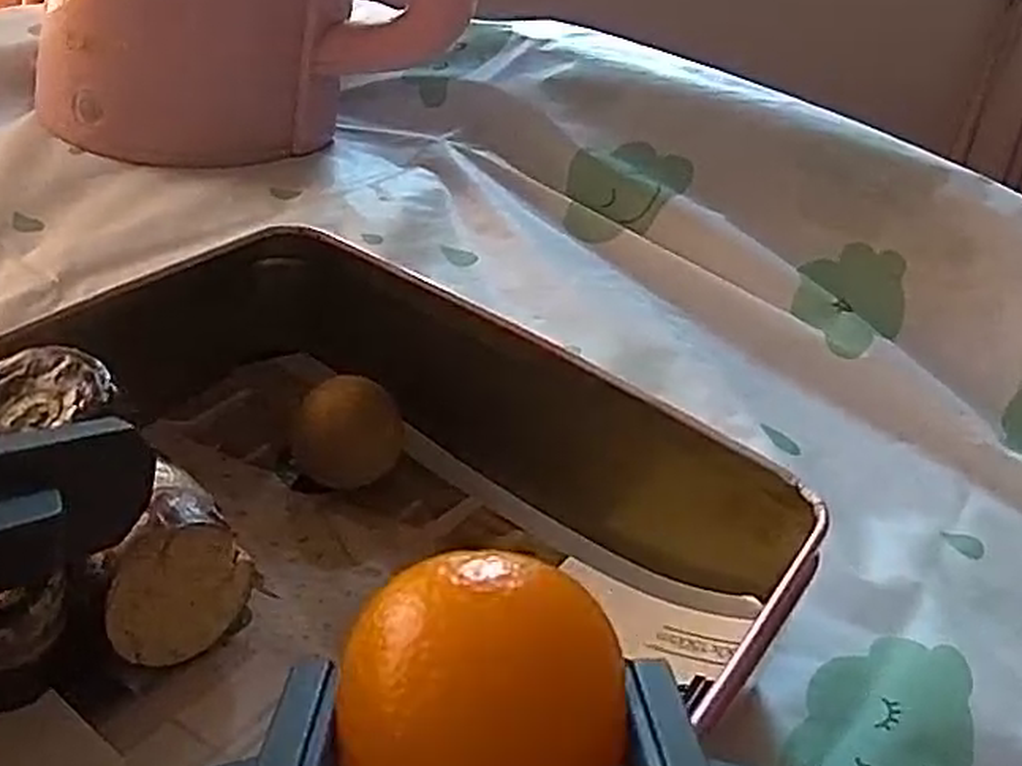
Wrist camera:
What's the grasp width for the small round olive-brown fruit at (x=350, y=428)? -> 2.5cm
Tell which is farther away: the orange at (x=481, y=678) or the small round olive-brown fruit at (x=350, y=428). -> the small round olive-brown fruit
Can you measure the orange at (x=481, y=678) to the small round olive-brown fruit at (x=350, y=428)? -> 12.1cm
